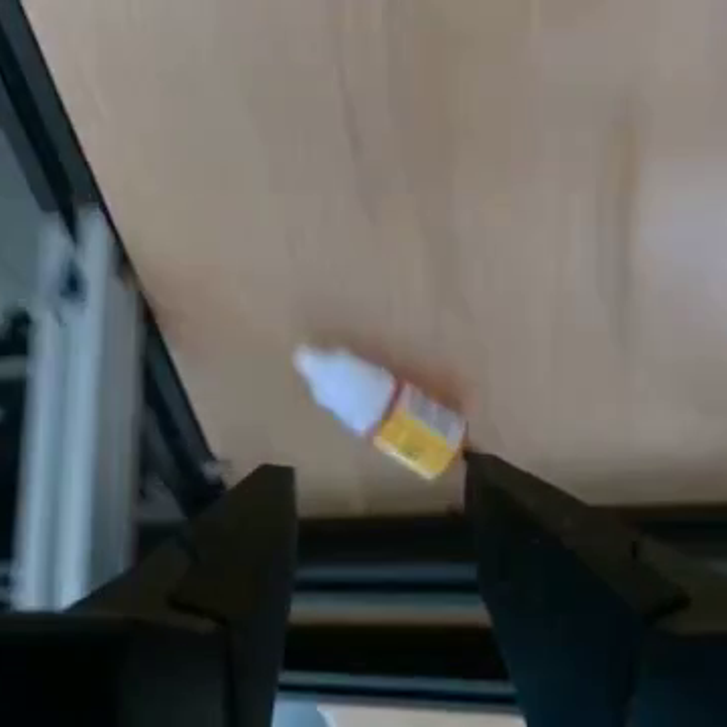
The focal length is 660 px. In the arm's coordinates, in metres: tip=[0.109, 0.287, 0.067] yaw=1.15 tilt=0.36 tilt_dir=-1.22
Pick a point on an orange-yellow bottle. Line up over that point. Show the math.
Orange-yellow bottle: at (382, 421)
Spot straight below the gripper: (435, 284)
Error right in the picture ≈ -0.011 m
Error up in the picture ≈ -0.044 m
Picture right, in the arm's axes = (cos(yaw), sin(yaw)) = (cos(1.15), sin(1.15)) = (0.408, 0.913)
Picture up, in the arm's axes = (-sin(yaw), cos(yaw)) = (-0.913, 0.408)
Move = error right × picture right + error up × picture up = -0.011 × (0.408, 0.913) + (-0.044) × (-0.913, 0.408) = (0.036, -0.028) m
New position = tip + move = (0.109, 0.287) + (0.036, -0.028) = (0.145, 0.259) m
Distance to move = √(0.036² + (-0.028)²) = 0.046 m
Lined up before the move (within 0.02 m)? 0.046 ≥ 0.02, so no
